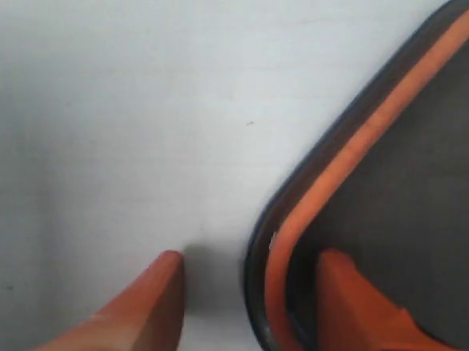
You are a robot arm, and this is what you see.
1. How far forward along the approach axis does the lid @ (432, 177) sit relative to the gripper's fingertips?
0.022 metres
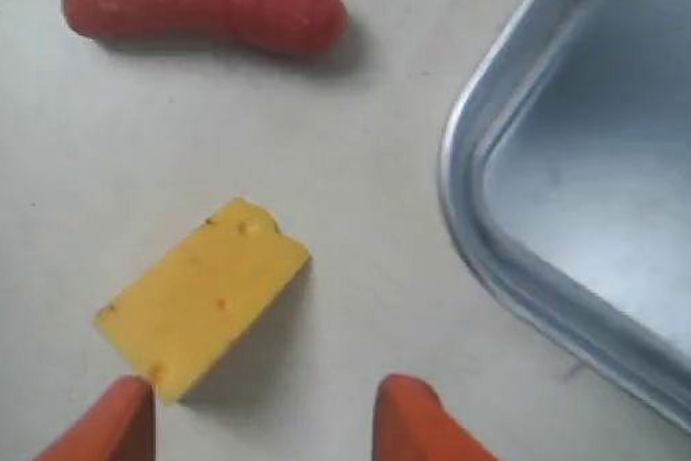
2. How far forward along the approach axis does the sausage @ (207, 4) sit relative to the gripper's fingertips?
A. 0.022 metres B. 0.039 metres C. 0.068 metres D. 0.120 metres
D. 0.120 metres
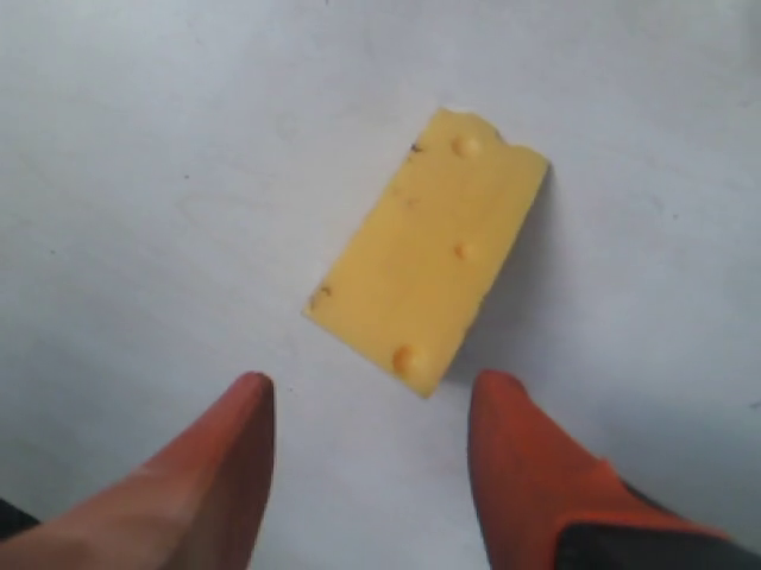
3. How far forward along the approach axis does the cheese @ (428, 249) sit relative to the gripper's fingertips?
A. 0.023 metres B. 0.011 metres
A. 0.023 metres
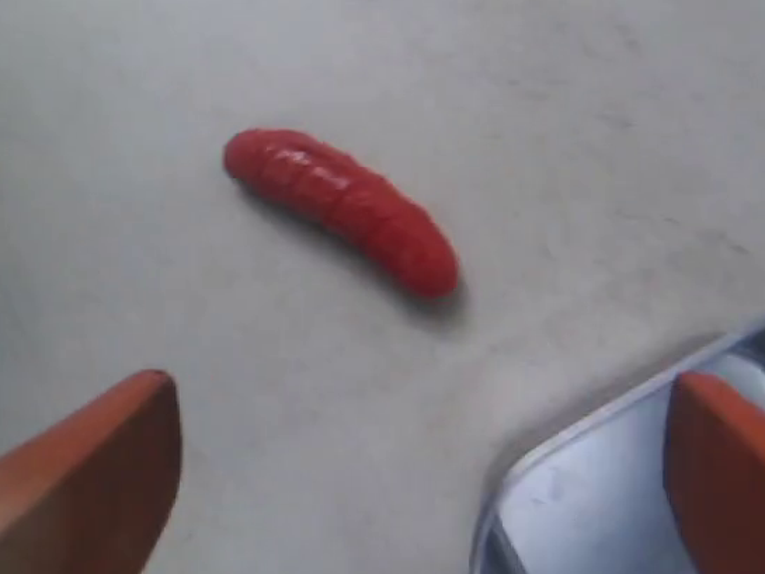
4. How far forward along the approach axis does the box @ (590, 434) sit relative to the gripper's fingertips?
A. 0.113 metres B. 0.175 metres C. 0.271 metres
A. 0.113 metres
